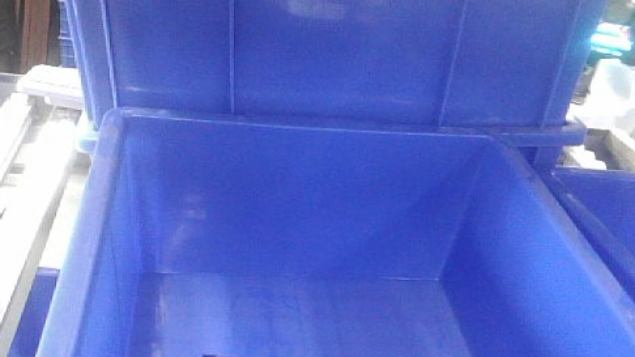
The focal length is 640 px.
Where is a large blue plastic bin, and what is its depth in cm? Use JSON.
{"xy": [468, 47], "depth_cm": 55.2}
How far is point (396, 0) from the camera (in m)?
0.523
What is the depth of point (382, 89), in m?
0.566
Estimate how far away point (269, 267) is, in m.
0.634
